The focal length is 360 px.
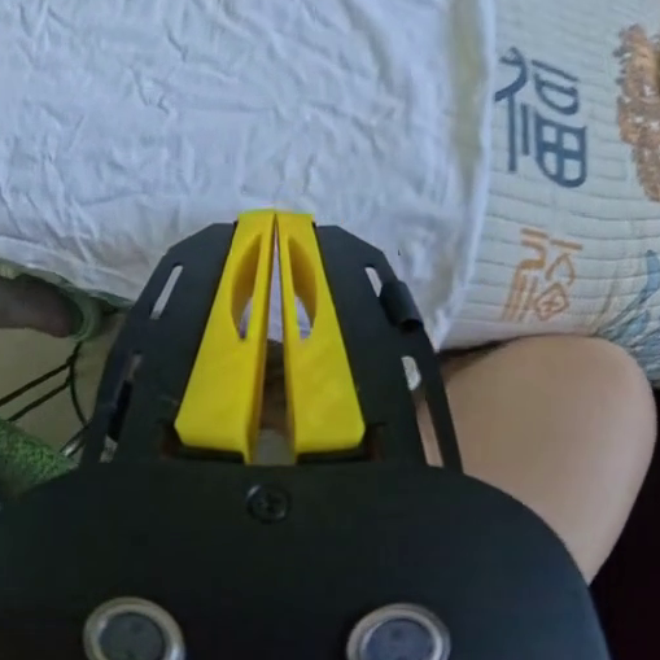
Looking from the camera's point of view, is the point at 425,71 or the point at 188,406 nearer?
the point at 188,406

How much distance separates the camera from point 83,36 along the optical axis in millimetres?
160

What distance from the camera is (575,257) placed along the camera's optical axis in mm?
238

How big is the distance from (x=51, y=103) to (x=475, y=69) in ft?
0.99

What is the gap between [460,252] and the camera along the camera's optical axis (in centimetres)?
22.2

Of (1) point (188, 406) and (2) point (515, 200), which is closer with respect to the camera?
(1) point (188, 406)

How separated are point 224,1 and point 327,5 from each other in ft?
0.24

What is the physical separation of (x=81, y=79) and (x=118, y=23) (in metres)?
0.05

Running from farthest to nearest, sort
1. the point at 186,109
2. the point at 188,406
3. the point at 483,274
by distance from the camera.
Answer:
the point at 483,274
the point at 186,109
the point at 188,406

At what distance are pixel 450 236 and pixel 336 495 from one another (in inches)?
7.76

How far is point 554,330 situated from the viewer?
0.27 meters

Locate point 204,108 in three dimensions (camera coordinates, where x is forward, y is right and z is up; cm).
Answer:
(18.5, -7.6, 13.3)

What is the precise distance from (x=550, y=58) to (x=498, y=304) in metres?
0.19

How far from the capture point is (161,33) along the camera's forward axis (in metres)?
0.17

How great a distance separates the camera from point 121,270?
0.715 feet

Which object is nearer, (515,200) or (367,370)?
(367,370)

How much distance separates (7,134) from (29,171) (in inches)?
1.61

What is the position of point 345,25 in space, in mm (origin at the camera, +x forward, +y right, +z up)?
(182, 17, 193)

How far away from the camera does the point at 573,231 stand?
9.10 inches

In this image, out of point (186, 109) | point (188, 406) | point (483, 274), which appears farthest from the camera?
point (483, 274)

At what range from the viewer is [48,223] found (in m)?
0.19

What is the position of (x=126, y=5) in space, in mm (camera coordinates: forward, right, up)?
(159, -142, 221)

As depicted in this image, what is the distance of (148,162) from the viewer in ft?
0.62
